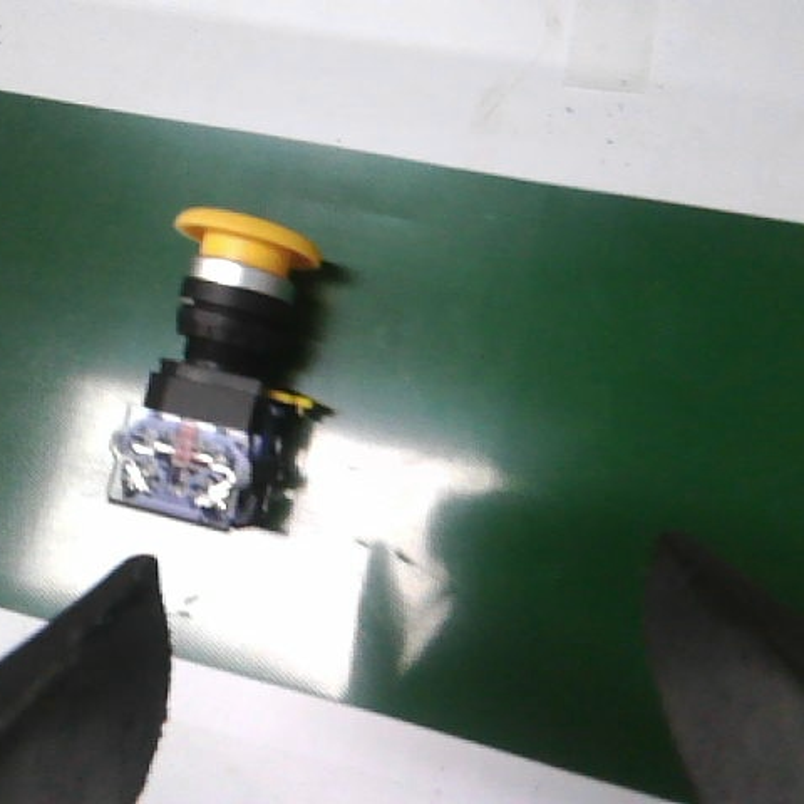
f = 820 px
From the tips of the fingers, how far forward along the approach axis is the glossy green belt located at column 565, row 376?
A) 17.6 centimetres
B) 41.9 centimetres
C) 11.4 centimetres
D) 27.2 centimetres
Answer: C)
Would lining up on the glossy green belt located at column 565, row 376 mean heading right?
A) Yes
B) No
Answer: A)
